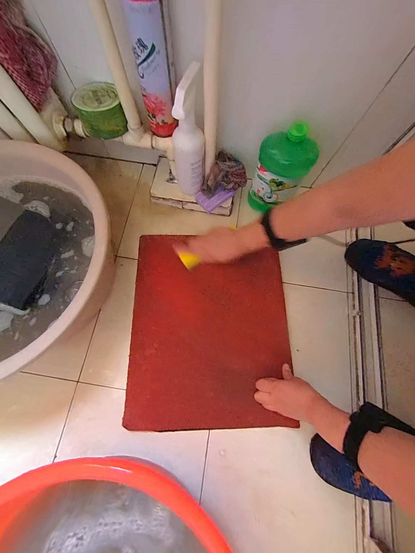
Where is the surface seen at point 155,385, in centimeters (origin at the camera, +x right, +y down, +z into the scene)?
(-11.4, 24.0, 44.5)

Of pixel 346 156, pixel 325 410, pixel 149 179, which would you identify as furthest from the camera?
pixel 149 179

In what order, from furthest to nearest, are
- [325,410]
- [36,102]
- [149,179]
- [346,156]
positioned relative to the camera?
1. [149,179]
2. [346,156]
3. [36,102]
4. [325,410]

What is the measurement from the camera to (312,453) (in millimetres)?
411

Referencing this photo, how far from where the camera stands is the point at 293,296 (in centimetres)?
52.1

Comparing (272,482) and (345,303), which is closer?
(272,482)

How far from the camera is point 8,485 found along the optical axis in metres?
0.271

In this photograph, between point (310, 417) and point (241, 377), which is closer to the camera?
point (310, 417)

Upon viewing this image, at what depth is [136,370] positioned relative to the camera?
0.450 metres

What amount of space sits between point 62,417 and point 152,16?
2.459ft

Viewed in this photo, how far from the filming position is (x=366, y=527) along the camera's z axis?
38.4cm

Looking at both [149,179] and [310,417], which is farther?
[149,179]

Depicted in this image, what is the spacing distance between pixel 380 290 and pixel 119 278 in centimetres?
66.9

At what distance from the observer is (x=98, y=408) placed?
1.438ft

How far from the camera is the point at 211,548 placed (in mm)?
259

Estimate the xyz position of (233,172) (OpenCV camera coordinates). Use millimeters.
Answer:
(61, -244, 476)

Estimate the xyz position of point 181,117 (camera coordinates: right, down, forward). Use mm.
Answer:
(-46, -276, 352)

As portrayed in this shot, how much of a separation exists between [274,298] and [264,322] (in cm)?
6.7

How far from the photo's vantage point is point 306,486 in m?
0.403

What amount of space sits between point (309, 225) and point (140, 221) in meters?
0.427

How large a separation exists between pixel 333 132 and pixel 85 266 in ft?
2.033

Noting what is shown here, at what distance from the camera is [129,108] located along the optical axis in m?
0.392

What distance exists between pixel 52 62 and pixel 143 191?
0.281 m
